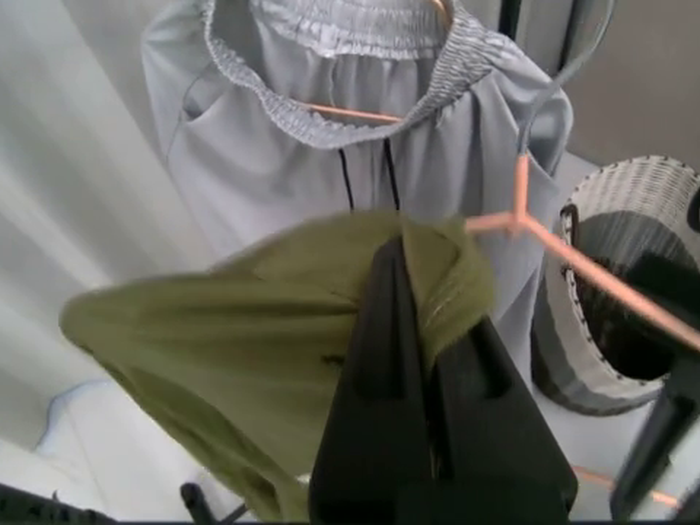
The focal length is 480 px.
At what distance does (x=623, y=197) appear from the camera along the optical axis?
1.05m

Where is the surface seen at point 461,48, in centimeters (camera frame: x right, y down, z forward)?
(7.6, -14.4, 31.7)

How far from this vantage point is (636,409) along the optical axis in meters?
1.06

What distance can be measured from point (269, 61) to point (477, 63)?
0.637ft

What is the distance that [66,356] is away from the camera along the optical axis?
48.74 inches

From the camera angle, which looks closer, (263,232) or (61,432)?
(263,232)

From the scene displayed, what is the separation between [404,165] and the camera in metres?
0.42

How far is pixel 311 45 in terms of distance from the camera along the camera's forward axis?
1.275 feet

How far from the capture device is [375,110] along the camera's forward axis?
42.0cm

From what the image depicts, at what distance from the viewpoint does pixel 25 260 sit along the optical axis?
101.1 centimetres

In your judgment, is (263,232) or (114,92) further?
(114,92)

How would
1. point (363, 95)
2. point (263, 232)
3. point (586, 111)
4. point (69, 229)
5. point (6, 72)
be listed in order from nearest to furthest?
point (363, 95) → point (263, 232) → point (6, 72) → point (69, 229) → point (586, 111)

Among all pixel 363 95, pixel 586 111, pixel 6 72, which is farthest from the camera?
pixel 586 111

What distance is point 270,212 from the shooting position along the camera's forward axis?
0.59 meters

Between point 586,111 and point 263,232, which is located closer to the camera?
point 263,232

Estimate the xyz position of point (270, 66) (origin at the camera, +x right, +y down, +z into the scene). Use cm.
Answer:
(-7.1, -17.7, 43.2)

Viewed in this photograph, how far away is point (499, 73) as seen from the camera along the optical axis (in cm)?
33.4

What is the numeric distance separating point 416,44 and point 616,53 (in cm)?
135.2

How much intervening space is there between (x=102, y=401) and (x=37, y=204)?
630 mm

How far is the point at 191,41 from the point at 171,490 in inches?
42.55

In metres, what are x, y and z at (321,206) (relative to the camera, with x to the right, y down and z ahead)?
(-0.031, -0.063, 0.539)

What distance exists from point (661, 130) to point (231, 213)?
139.4 centimetres

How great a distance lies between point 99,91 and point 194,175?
471 mm
